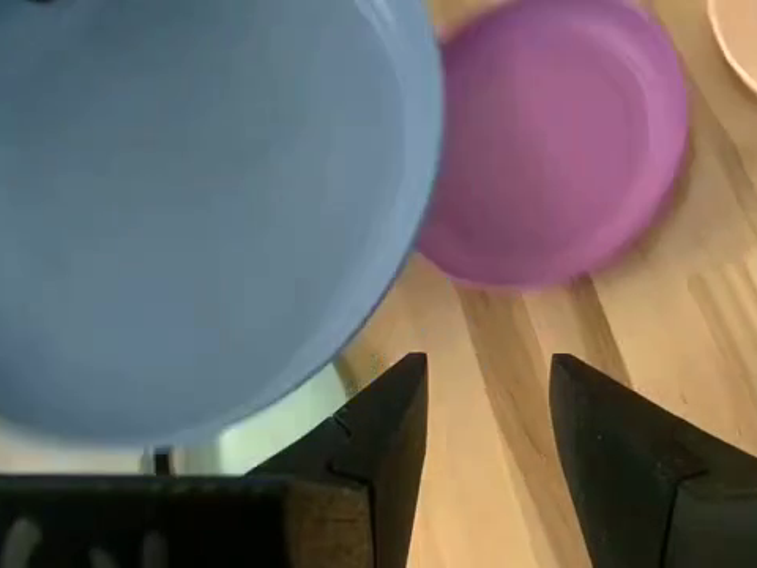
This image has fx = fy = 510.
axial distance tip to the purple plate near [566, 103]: 25.2 centimetres
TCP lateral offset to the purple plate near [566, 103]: 6.4 centimetres to the right
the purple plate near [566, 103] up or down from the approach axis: up
